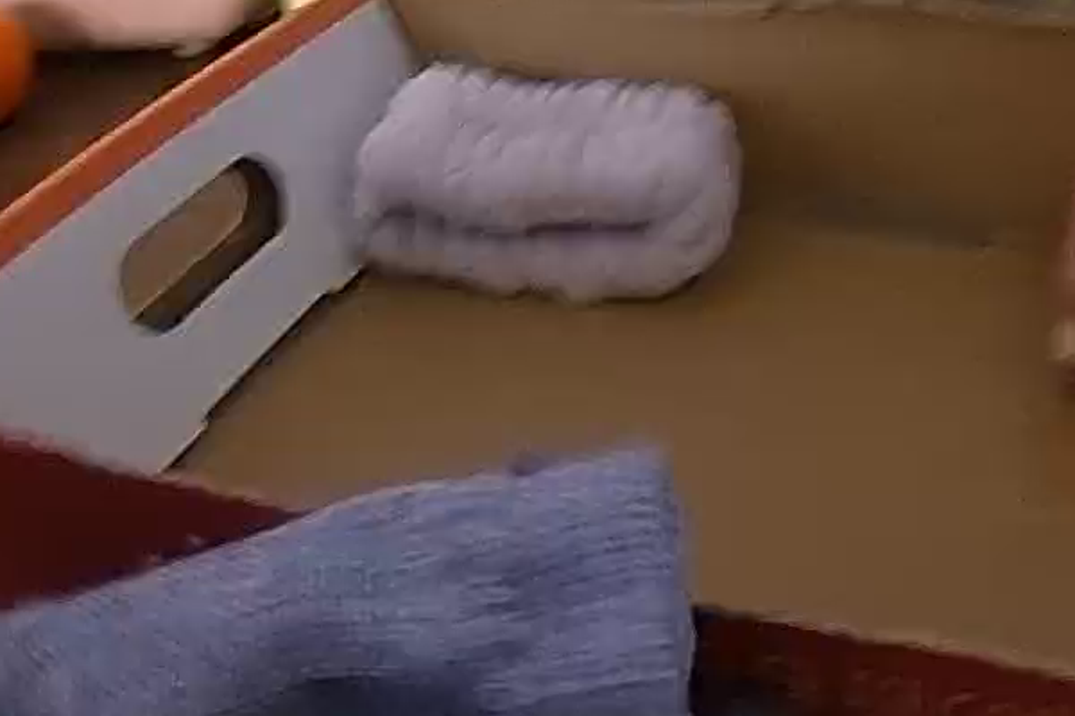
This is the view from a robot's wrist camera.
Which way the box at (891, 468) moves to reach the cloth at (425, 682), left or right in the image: left.
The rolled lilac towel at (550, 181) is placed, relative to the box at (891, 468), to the left in this shot.
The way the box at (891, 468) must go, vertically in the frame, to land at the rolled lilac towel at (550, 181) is up.
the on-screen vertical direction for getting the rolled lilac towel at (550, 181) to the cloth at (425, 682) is down
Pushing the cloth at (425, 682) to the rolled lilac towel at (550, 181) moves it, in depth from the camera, farther
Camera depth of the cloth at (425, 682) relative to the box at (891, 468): closer.
